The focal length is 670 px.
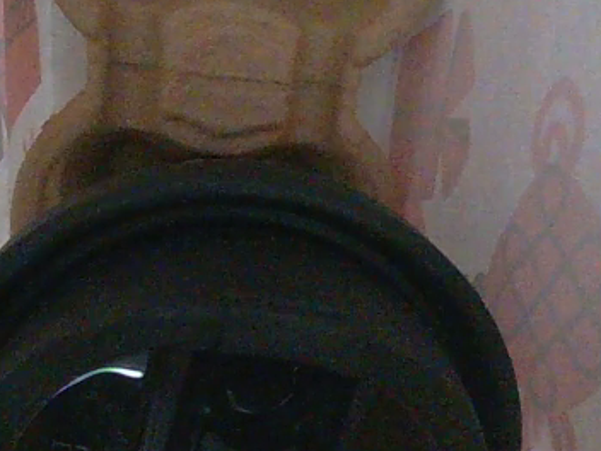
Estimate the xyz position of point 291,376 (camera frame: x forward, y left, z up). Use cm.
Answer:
(7.8, 0.1, -1.8)

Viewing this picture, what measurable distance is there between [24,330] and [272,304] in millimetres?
31

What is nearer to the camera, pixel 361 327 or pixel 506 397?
pixel 361 327

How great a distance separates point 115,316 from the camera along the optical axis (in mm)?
71

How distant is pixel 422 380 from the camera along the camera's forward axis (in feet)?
0.254

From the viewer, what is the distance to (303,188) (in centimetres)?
8.8

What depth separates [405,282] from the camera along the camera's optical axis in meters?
0.093

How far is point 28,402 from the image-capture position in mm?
71

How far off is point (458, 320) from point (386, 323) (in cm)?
2.0

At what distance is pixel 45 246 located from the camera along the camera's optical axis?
83mm

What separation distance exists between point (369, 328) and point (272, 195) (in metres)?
0.022

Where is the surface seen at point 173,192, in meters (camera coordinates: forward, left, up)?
(0.084, 0.016, 0.004)

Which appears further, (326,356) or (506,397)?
(506,397)

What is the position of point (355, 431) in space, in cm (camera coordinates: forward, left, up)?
(8.0, -0.6, -2.4)

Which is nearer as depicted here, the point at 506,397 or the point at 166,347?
the point at 166,347

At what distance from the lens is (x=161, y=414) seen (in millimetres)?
75

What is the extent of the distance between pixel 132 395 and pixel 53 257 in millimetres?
22

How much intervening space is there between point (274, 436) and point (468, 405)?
2.3cm

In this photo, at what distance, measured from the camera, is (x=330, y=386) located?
0.078 meters

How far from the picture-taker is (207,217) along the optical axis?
8.7 cm

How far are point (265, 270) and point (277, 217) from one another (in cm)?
1.1
